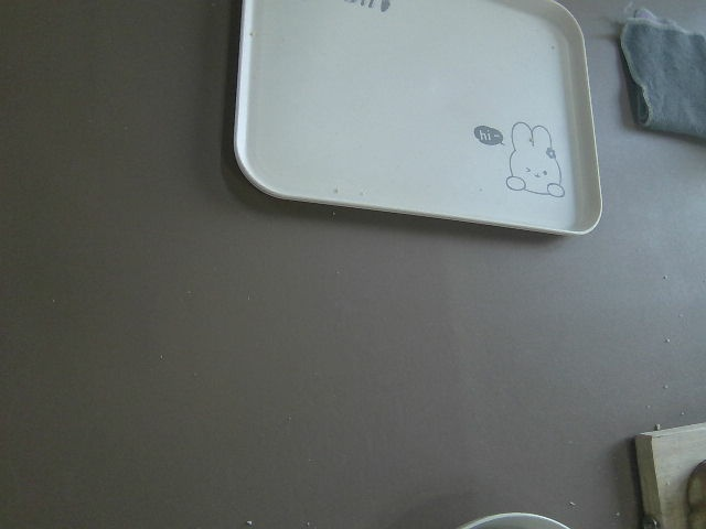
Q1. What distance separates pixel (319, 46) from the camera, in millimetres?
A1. Close to 371 mm.

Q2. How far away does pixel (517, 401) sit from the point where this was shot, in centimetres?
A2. 37.4 cm from the camera.

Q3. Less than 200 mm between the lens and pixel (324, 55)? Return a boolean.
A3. false

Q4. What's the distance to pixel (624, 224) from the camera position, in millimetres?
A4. It's about 453 mm away.

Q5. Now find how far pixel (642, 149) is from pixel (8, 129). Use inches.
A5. It's about 19.9 in.

